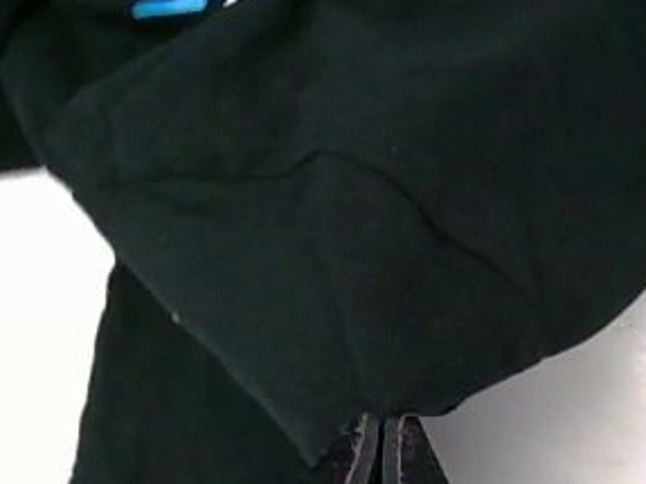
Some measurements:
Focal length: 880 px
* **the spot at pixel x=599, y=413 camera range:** 26 centimeters
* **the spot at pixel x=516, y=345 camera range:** 24 centimeters
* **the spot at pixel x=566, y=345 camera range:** 24 centimeters
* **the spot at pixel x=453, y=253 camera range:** 24 centimeters
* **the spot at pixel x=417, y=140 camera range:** 24 centimeters
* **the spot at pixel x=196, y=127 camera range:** 26 centimeters
